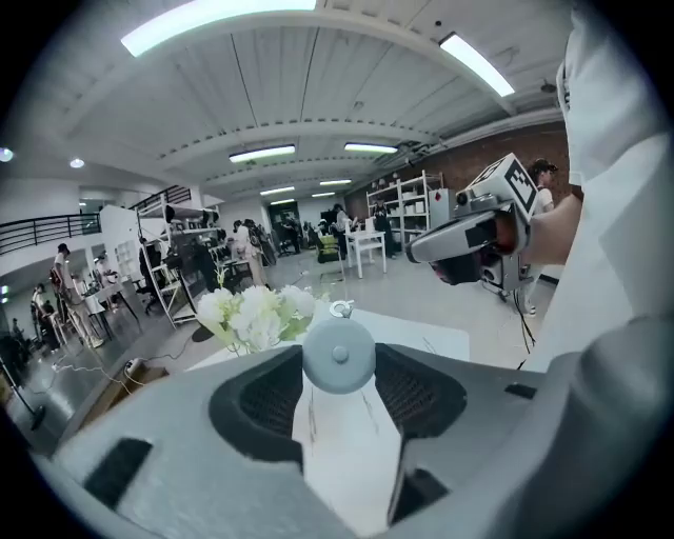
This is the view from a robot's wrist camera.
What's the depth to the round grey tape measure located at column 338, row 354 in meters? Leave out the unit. 0.09
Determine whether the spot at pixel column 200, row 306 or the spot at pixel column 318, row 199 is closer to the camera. spot at pixel column 200, row 306
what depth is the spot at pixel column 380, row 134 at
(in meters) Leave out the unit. 2.54
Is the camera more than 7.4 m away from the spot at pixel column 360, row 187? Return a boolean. false
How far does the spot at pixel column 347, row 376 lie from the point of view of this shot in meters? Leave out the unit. 0.08
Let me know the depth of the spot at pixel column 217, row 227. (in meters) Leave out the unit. 3.20
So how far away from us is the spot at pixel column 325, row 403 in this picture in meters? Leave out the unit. 0.29
